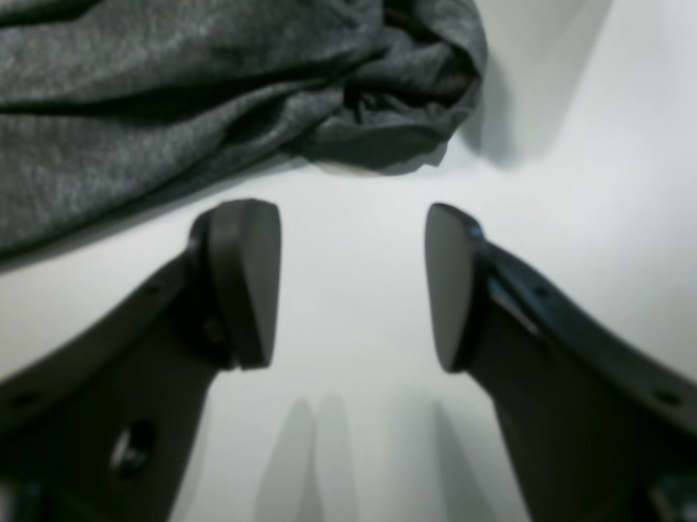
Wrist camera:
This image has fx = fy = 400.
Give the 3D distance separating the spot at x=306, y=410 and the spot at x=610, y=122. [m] Around 0.242 m.
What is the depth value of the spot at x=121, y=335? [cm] Around 6.6 cm.
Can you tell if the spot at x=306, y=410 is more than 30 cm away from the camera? Nope.
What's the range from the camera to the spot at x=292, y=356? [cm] Around 18.1 cm.
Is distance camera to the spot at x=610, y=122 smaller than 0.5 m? Yep.
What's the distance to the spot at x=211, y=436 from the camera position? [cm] Around 16.7 cm.
